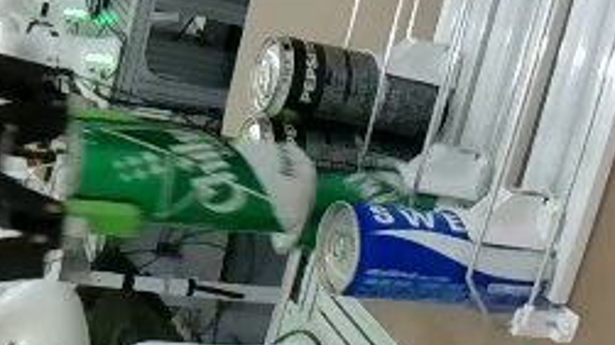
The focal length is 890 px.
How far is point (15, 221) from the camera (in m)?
0.425
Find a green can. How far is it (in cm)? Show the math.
Location: (170, 174)
Edges: (67, 173), (315, 183)
Apparent span = sqrt((315 - 67)**2 + (183 - 173)**2) = 248 px
Real span ~ 13.9 cm
Depth = focal length * real span / apparent span = 890 * 13.9 / 248 = 49.9 cm
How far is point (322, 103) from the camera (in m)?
0.593
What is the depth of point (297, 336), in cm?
113.4
